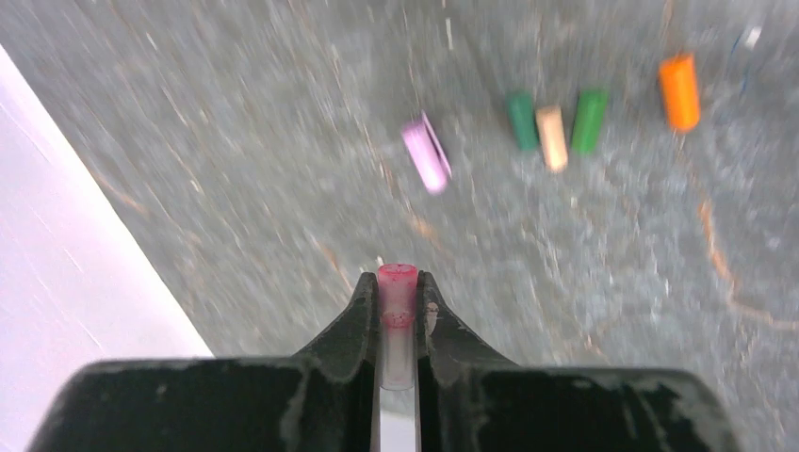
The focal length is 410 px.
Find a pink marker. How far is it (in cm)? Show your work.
Position in the image: (423, 143)
Edges: (413, 123), (443, 188)
Span in pixels = √((443 − 413)² + (188 − 123)²) = 72 px
True span ≈ 4.2 cm
Depth = focal length × true span ÷ span in pixels = 410 × 4.2 ÷ 72 = 23.9 cm
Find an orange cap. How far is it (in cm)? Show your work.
Position in the image: (677, 72)
Edges: (675, 57), (685, 131)
Span in pixels = √((685 − 675)² + (131 − 57)²) = 75 px
True span ≈ 3.4 cm
Depth = focal length × true span ÷ span in pixels = 410 × 3.4 ÷ 75 = 18.6 cm
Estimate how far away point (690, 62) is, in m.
0.177
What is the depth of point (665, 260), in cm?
23.8
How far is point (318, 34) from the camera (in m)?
0.240
